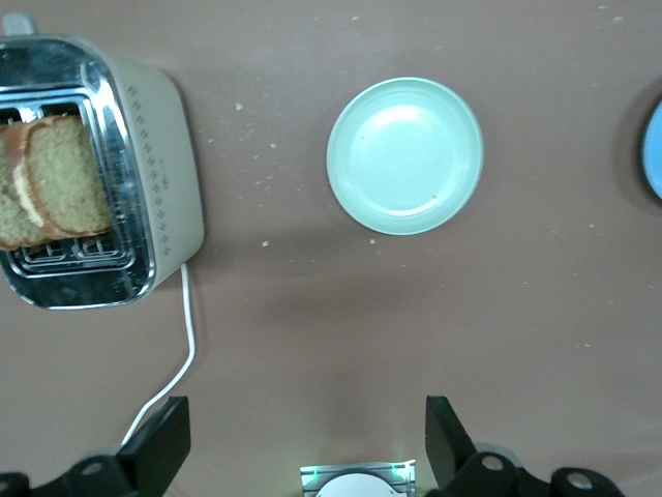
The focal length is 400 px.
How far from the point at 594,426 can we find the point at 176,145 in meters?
0.77

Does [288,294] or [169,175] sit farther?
[288,294]

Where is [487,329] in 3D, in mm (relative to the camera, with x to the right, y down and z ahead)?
(233, 117, 608)

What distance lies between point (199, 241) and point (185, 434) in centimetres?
41.5

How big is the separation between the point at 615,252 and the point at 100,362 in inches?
31.14

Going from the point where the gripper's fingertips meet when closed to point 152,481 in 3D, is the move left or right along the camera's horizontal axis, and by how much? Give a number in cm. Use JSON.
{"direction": "left", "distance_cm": 4.5}

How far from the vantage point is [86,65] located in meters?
0.34

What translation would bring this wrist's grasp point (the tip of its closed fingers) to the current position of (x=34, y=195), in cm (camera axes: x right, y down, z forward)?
(-23.3, -10.9, 15.8)

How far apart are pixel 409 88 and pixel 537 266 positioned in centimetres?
31.4

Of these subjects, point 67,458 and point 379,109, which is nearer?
point 379,109

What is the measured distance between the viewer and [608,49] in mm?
502

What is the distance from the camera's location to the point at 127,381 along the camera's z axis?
0.63 meters

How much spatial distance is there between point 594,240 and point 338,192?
37.5 centimetres

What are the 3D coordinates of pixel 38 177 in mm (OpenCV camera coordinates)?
(-241, -61, 324)

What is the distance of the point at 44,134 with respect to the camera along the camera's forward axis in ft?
1.09

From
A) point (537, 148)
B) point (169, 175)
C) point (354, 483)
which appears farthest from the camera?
point (354, 483)

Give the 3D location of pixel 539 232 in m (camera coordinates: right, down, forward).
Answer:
(0.291, -0.029, 0.566)

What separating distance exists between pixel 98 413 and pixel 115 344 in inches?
5.25

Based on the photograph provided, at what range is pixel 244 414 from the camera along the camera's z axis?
2.122 feet

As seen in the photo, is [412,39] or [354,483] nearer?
[412,39]

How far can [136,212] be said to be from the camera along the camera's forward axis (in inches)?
14.74

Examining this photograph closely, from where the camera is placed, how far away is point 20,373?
24.46 inches

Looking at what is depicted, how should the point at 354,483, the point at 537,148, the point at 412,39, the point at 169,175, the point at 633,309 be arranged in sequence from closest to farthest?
1. the point at 169,175
2. the point at 412,39
3. the point at 537,148
4. the point at 633,309
5. the point at 354,483

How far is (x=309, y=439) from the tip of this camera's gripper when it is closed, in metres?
0.56

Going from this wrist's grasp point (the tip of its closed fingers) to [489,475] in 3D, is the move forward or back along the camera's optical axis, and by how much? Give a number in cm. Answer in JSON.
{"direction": "back", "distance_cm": 6.5}

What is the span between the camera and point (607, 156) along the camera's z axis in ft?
1.76

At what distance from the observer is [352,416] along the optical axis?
64.9 centimetres
